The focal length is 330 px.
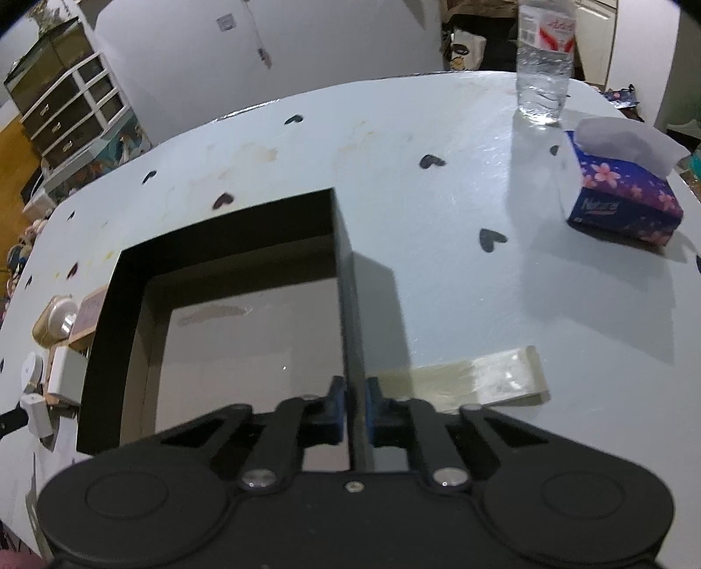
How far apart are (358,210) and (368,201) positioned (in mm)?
14

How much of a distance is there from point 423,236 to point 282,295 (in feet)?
0.41

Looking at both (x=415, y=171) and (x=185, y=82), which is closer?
(x=415, y=171)

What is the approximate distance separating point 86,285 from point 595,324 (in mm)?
567

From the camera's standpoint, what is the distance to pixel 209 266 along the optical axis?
0.880ft

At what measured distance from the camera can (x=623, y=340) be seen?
0.19m

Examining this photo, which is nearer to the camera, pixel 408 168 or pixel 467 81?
pixel 408 168

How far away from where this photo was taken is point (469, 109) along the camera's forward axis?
1.178ft

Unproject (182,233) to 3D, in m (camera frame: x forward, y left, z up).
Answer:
(0.238, 0.145, 0.058)

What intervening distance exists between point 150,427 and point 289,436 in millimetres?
225

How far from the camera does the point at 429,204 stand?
28.2 centimetres

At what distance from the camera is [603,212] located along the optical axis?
21.3 cm

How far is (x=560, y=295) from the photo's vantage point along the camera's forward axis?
0.22 meters

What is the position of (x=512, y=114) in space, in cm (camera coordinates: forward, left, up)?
(34.3, -20.4, 25.0)

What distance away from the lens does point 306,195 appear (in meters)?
0.22

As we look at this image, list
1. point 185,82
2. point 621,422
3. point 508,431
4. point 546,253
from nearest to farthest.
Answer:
point 508,431 → point 621,422 → point 546,253 → point 185,82

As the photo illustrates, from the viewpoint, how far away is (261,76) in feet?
2.87

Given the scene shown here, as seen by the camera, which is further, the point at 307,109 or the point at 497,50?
the point at 497,50

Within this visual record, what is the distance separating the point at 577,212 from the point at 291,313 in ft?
0.84

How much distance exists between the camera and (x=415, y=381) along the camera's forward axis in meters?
0.21

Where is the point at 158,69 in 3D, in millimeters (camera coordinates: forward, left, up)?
(751, 697, 819)

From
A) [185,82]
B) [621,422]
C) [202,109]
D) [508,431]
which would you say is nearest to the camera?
[508,431]

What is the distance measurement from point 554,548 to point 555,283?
0.23 metres
